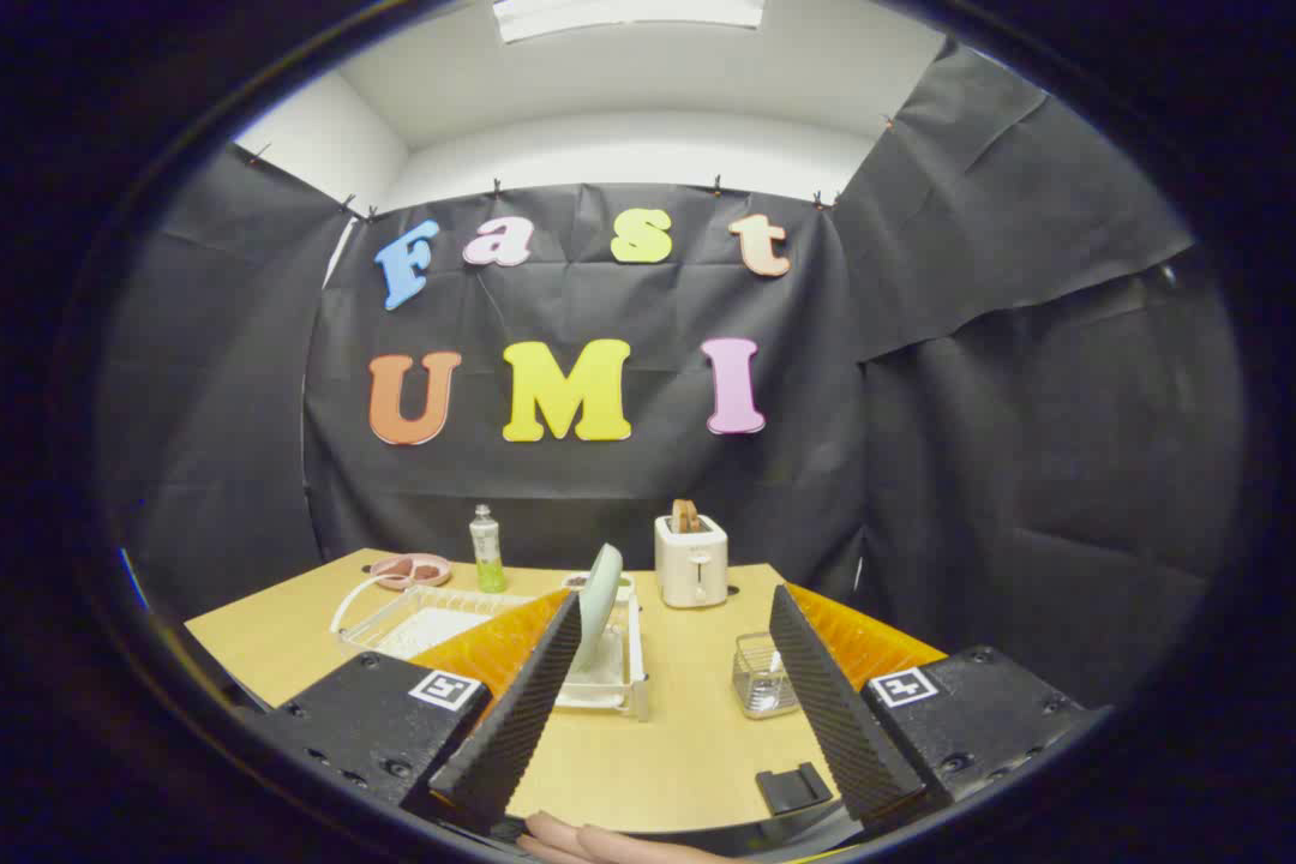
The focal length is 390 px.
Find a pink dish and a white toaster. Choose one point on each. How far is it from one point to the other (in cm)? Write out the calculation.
Pink dish: pixel (419, 568), depth ≈ 75.3 cm
White toaster: pixel (691, 553), depth ≈ 69.3 cm
Gap across the image ≈ 68.1 cm
Depth gap = 75.3 − 69.3 = 6.0 cm
Total distance = √(gap across the image² + depth gap²) = √(68.1² + 6.0²) = 68.4 cm
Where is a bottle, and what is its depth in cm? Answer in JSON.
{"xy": [483, 529], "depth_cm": 71.0}
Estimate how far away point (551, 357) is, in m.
1.027
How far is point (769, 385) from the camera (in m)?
1.122
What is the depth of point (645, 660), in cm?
47.5
